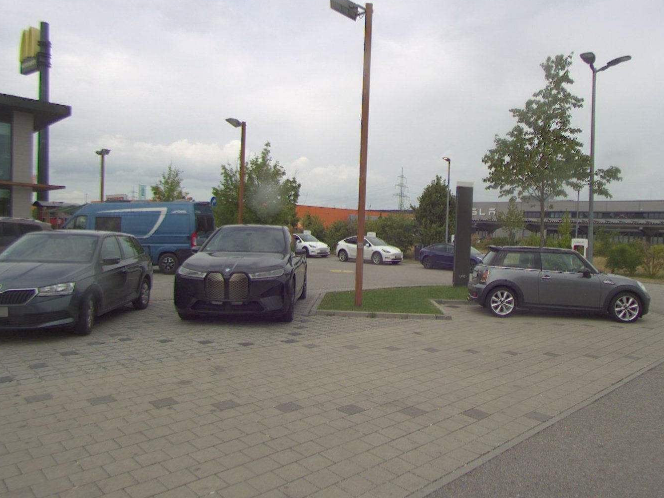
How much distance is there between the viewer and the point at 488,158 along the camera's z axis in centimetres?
1339

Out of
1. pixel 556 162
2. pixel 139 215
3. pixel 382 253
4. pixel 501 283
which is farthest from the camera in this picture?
pixel 382 253

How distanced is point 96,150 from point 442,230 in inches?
842

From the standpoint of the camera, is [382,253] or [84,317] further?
[382,253]

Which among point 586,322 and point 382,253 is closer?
point 586,322

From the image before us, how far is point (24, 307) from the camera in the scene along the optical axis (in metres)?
6.51

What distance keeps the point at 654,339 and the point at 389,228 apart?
2691 centimetres

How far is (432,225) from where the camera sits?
32893 mm

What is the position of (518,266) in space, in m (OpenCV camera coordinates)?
(3.78, 0.34, 9.87)

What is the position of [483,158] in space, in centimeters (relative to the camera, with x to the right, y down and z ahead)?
(412, -238, 1329)

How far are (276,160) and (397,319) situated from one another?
1402 centimetres

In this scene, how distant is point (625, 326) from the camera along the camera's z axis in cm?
889

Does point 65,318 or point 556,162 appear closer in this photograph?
point 65,318

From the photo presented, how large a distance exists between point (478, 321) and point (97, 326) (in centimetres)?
636

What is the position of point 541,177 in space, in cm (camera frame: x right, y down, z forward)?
(523, -173, 1209)

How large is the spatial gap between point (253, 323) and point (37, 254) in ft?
12.6

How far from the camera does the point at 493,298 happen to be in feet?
32.3

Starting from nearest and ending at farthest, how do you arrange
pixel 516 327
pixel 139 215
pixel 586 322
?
pixel 516 327, pixel 586 322, pixel 139 215

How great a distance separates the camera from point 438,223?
32.4 metres

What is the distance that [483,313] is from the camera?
397 inches

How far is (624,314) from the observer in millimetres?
9505

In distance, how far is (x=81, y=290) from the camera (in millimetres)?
7080

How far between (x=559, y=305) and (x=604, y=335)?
1.81 metres
